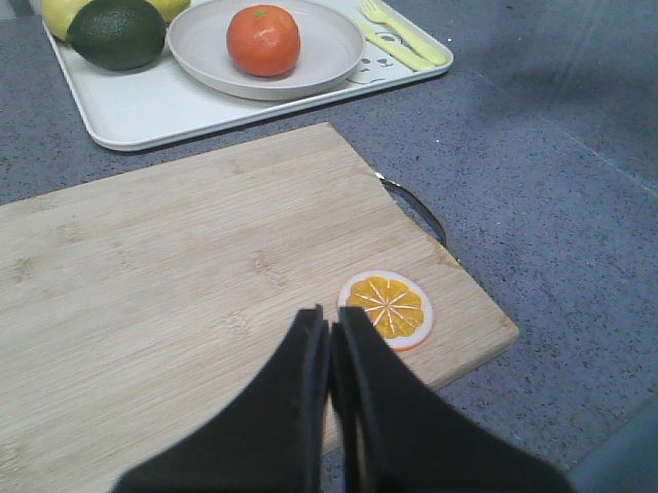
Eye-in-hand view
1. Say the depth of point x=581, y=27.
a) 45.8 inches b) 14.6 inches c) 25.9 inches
c
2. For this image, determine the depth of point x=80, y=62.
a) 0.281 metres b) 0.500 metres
b
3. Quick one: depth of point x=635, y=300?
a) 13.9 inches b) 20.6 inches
a
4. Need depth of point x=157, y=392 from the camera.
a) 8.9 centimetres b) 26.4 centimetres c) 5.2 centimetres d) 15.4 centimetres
b
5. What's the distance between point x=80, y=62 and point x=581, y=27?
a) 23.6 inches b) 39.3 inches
a
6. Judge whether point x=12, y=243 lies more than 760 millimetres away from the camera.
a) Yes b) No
b
